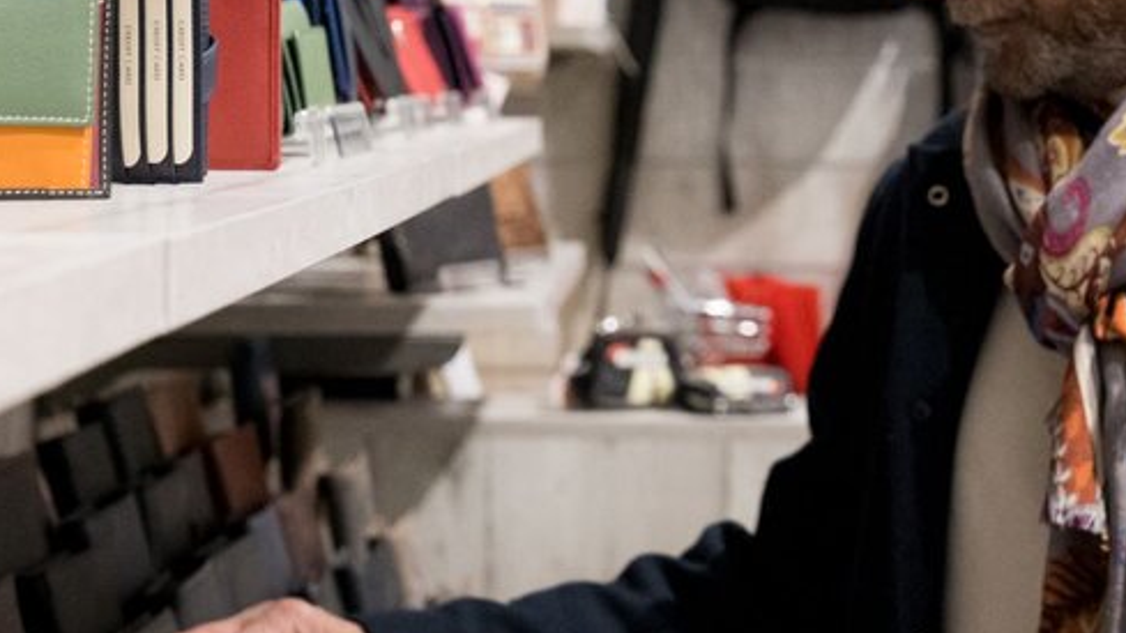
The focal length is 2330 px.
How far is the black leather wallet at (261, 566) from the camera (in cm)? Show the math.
Edges: (250, 518), (273, 600)
True size ≈ 7.1 cm
Size in the image = √((273 - 250)² + (600 - 518)²) = 85 px
Depth = focal length · true size / size in the image = 2330 · 7.1 / 85 = 194.6 cm
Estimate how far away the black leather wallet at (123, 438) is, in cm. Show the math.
Edges: (107, 395), (141, 481)
True size ≈ 7.3 cm
Size in the image = √((141 - 107)² + (481 - 395)²) = 92 px
Depth = focal length · true size / size in the image = 2330 · 7.3 / 92 = 184.9 cm
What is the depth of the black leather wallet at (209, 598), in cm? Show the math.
Edges: (204, 560), (222, 619)
True size ≈ 4.6 cm
Size in the image = √((222 - 204)² + (619 - 560)²) = 62 px
Depth = focal length · true size / size in the image = 2330 · 4.6 / 62 = 172.9 cm
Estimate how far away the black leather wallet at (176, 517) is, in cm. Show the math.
Edges: (195, 450), (159, 569)
True size ≈ 9.7 cm
Size in the image = √((195 - 159)² + (569 - 450)²) = 124 px
Depth = focal length · true size / size in the image = 2330 · 9.7 / 124 = 182.3 cm
